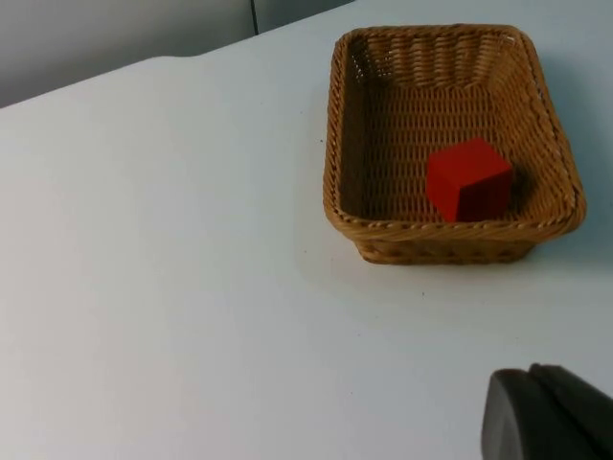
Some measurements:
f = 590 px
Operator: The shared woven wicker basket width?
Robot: The true width of the shared woven wicker basket is 0.202m.
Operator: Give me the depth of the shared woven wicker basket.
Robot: Judging by eye, the shared woven wicker basket is 0.514m from the camera.
